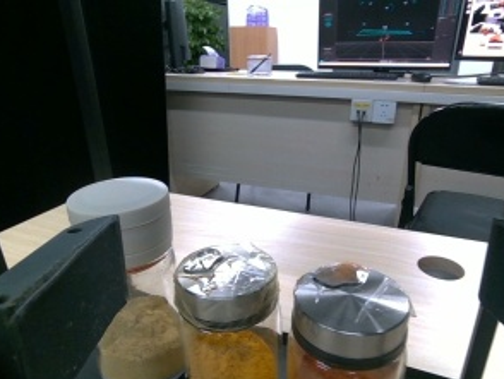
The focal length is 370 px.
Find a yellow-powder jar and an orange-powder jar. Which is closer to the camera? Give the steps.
Yellow-powder jar: at (228, 330), depth ≈ 19.5 cm
Orange-powder jar: at (347, 342), depth ≈ 17.0 cm
Depths: 17.0 < 19.5
Closer to the camera: orange-powder jar
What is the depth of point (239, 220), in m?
0.616
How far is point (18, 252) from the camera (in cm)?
50.7
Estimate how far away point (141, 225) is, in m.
0.230
